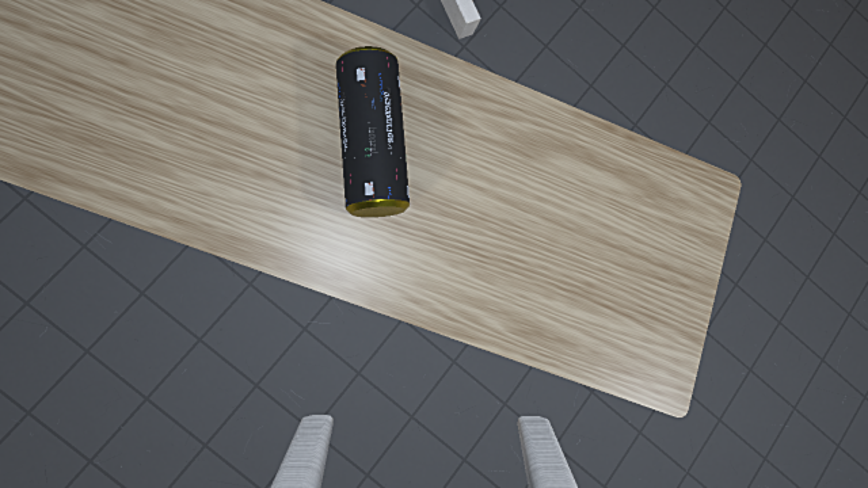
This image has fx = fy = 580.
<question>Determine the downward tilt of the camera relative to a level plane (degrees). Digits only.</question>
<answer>76</answer>
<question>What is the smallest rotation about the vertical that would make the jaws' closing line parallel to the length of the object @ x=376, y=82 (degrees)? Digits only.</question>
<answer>85</answer>
